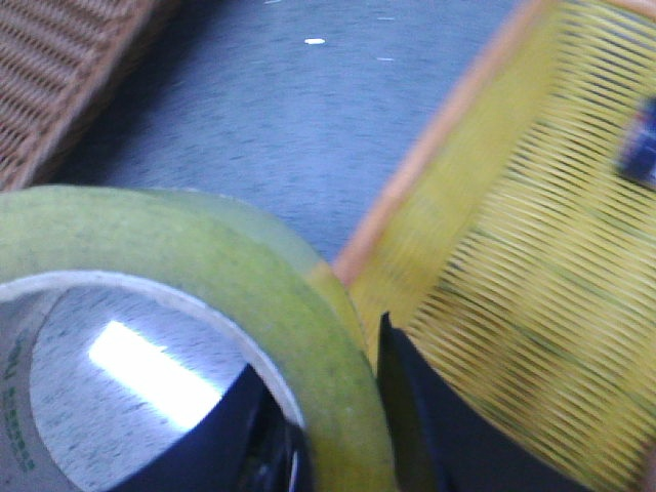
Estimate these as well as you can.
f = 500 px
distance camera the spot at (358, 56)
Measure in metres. 0.364 metres.
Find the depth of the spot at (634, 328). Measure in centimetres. 29.9 centimetres or so.
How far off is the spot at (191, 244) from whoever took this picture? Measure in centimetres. The camera is 9.3 centimetres from the spot at (191, 244).
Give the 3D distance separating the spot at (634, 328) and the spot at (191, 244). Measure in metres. Roughly 0.297 metres in a straight line.
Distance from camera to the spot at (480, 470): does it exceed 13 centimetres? no
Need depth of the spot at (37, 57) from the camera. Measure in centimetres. The depth is 36.2 centimetres.
